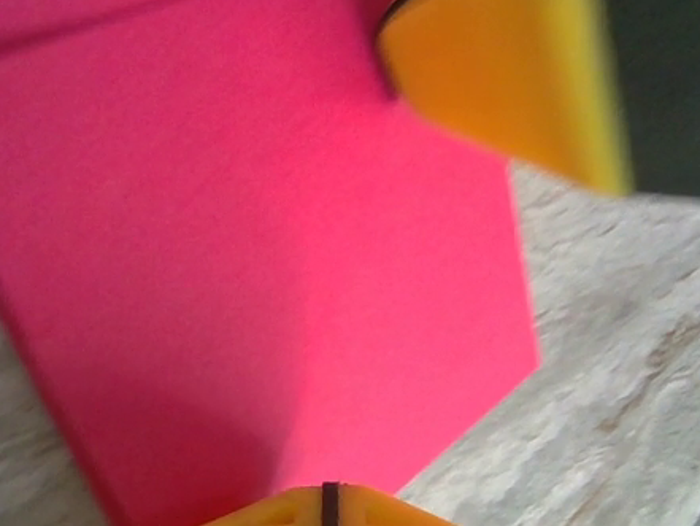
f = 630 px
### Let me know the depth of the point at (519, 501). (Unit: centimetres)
Roughly 15.0 cm.

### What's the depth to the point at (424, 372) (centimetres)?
It's about 11.8 cm away.

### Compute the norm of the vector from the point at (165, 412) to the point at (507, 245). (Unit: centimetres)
Estimated: 7.7 cm.

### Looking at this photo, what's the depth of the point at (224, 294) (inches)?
About 3.4 in from the camera.

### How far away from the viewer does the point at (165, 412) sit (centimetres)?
I'd estimate 8.3 cm.

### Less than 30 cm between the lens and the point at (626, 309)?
Yep.

